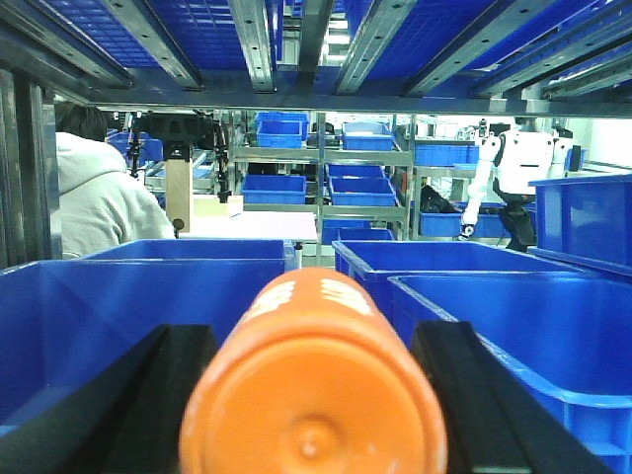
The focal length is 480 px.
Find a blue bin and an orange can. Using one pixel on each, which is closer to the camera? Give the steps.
Blue bin: at (558, 330), depth ≈ 67.6 cm
Orange can: at (312, 389), depth ≈ 8.2 cm
Depths: 8.2 < 67.6
Answer: orange can
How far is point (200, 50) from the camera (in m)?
0.834
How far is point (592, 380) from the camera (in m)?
0.675
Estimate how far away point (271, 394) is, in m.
0.081
